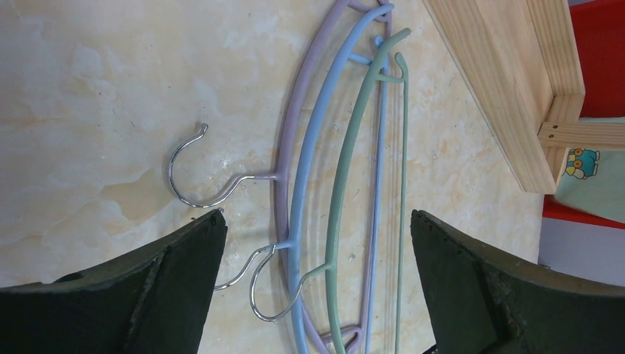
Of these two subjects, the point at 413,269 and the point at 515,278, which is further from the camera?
the point at 413,269

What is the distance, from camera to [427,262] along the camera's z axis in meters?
0.12

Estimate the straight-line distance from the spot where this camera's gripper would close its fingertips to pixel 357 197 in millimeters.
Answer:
172

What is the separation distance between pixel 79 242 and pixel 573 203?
0.83 m

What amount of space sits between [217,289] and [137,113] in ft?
0.44

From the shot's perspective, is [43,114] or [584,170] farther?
[584,170]

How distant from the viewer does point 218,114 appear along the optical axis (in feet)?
0.72

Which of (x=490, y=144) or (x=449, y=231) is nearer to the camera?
(x=449, y=231)

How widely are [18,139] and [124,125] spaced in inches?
1.88

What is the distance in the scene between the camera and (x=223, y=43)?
0.22 metres

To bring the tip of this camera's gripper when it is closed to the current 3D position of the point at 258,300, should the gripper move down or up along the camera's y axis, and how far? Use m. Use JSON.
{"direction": "down", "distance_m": 0.080}

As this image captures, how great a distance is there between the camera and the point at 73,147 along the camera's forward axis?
0.17m

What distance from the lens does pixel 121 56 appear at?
181 millimetres

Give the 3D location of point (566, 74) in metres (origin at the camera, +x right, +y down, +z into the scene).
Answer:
(0.471, -0.193, 0.596)

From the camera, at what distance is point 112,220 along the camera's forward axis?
0.611ft

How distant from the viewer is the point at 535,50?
56.1 cm

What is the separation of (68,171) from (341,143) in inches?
7.99

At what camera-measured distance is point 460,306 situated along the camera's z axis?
0.318ft

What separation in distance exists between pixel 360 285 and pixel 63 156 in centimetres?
27.3

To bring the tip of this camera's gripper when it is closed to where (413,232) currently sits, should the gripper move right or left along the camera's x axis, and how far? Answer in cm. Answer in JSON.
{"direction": "right", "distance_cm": 4.4}

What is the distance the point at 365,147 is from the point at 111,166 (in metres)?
0.21

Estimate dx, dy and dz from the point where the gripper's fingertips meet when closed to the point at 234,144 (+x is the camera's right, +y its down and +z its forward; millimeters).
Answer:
(-60, -43, 81)

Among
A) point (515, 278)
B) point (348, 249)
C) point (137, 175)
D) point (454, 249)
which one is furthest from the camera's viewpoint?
point (348, 249)

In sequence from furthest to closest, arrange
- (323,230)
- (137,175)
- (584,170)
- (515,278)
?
(584,170) → (323,230) → (137,175) → (515,278)

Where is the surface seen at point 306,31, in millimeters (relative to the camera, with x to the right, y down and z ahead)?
(-9, -119, 260)

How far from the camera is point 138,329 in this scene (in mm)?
78

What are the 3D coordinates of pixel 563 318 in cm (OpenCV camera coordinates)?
(4.4, 2.5, 5.6)
